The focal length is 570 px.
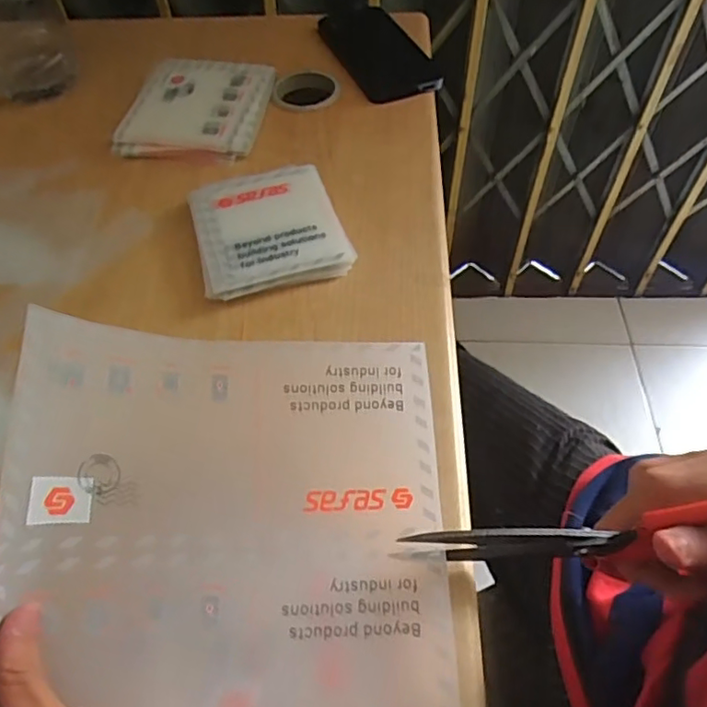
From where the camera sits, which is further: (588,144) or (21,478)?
(588,144)

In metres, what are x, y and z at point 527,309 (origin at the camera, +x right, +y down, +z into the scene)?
(0.408, -0.103, 1.346)

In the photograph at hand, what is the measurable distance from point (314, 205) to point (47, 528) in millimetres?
280

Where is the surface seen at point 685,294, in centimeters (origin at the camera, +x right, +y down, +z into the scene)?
(81.2, -14.5, 140.0)

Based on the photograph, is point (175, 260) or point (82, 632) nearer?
point (82, 632)

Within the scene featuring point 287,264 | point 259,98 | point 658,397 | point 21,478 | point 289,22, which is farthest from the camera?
point 658,397

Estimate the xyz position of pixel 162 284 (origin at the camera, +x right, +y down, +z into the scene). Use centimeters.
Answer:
(-13.7, -4.9, 40.9)

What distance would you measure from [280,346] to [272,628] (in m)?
0.142

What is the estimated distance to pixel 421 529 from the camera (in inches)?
11.31

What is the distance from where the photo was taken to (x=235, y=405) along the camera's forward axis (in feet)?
1.004

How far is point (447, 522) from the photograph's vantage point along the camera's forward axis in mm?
312

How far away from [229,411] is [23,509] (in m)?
0.102

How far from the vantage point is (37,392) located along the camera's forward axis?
25.9cm

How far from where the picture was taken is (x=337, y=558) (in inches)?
11.11

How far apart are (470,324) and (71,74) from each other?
95.2 centimetres

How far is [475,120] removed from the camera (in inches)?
39.95

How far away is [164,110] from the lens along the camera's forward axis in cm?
50.5

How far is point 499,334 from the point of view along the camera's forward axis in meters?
1.297

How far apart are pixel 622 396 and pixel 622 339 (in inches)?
5.46

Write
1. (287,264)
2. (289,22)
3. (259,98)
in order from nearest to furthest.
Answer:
1. (287,264)
2. (259,98)
3. (289,22)

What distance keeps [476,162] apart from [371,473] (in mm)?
934

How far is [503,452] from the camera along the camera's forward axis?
1.824 feet

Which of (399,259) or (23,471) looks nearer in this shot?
(23,471)
